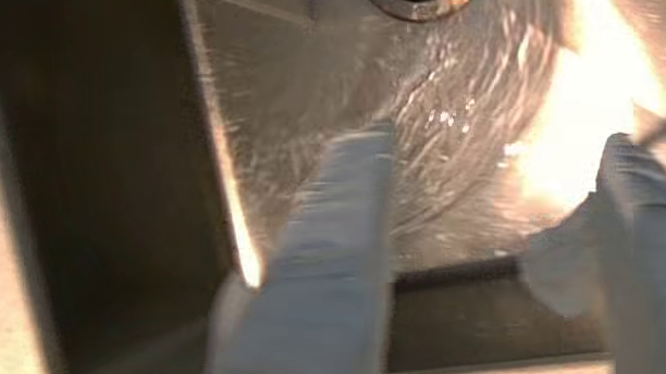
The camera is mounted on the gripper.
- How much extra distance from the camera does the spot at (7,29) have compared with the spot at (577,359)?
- 18.5 cm
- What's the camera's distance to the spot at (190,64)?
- 66.3 cm
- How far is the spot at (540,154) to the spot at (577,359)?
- 23.2 cm
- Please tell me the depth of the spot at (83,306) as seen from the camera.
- 52.4 cm
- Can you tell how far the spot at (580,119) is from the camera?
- 51.4 cm
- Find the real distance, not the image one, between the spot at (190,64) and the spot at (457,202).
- 27.9 cm
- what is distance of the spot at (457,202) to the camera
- 57.0 cm
